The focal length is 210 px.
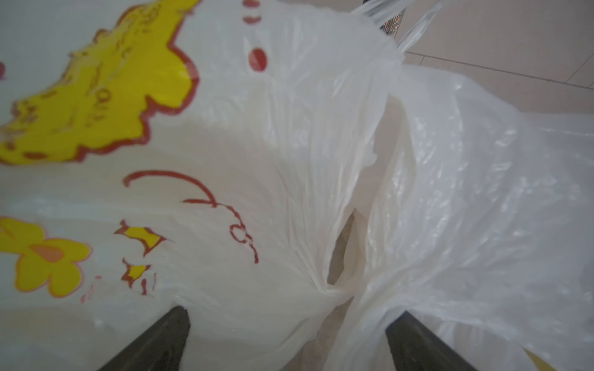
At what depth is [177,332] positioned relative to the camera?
0.084 m

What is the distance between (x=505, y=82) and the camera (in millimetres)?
379

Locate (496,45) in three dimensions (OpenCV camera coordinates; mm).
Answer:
(347, -231, 350)

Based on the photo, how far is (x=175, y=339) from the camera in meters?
0.083

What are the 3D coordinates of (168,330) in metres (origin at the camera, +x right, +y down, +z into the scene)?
(-0.046, 0.049, 0.078)

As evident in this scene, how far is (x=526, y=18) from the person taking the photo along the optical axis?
322 mm

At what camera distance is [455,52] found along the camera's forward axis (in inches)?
14.47

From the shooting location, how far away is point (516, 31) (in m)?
0.334

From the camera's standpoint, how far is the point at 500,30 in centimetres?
33.7

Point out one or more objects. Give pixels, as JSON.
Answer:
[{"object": "printed bag", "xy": [225, 192]}]

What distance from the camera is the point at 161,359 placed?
0.242 feet
